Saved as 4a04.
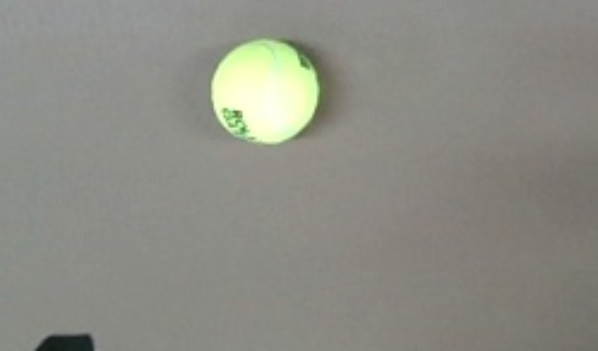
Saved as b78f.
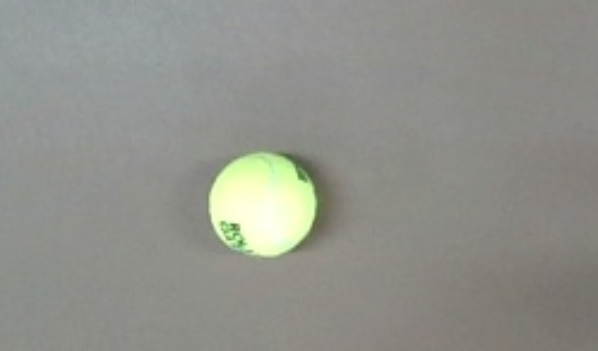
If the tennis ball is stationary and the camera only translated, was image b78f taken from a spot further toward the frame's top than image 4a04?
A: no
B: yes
B
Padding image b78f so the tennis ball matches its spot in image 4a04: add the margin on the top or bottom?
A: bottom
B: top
A
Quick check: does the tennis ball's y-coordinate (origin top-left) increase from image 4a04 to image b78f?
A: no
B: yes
B
